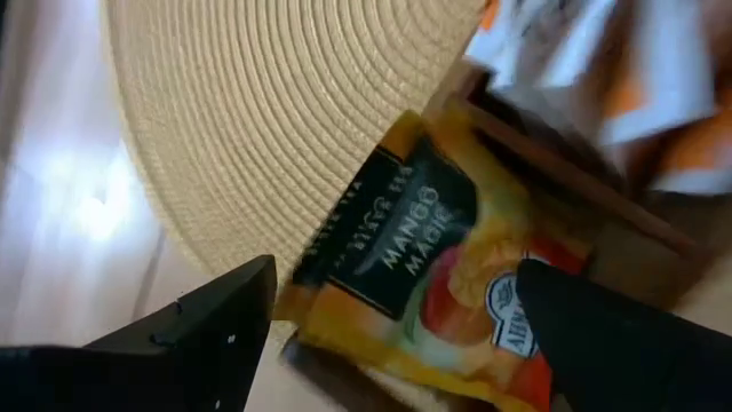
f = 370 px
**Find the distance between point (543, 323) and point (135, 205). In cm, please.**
Just about 21.5 cm.

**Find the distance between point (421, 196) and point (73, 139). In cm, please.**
Just about 22.5 cm.

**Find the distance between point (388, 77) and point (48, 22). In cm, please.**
Just about 20.6 cm.

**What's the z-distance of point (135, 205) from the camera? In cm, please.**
About 21.0 cm from the camera.

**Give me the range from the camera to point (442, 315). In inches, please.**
4.1 in, roughly.

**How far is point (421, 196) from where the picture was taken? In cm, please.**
It's 10.2 cm away.

